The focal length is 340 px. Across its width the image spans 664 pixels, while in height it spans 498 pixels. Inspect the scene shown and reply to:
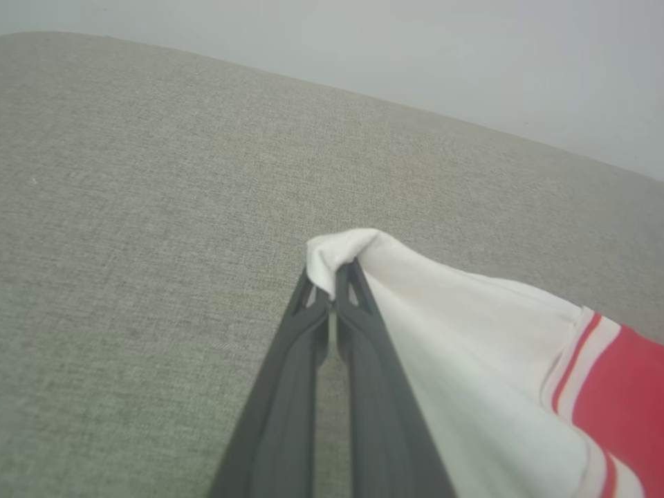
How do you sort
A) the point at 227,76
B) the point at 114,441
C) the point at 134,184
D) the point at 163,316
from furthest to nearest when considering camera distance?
the point at 227,76
the point at 134,184
the point at 163,316
the point at 114,441

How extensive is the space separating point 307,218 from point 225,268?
0.183ft

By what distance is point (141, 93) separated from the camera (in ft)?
0.847

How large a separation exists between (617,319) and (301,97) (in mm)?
303

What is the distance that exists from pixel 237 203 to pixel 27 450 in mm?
132

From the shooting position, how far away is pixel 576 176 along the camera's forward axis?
0.324 meters

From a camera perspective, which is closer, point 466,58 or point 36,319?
point 36,319

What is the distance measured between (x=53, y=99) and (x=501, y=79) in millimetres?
553

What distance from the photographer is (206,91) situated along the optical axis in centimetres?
28.5

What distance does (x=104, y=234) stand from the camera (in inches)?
6.35

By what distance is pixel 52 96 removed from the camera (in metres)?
0.234

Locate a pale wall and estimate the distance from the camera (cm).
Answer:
(526, 56), 47.6 cm

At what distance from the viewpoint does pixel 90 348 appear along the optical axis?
0.421ft

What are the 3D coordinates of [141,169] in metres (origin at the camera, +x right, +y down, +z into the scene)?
(-0.109, -0.046, 0.195)

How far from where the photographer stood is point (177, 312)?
0.471 feet

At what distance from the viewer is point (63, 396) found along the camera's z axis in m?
0.117

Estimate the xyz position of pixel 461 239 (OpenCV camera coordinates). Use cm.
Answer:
(8.2, -0.6, 21.2)

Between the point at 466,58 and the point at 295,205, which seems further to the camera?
the point at 466,58
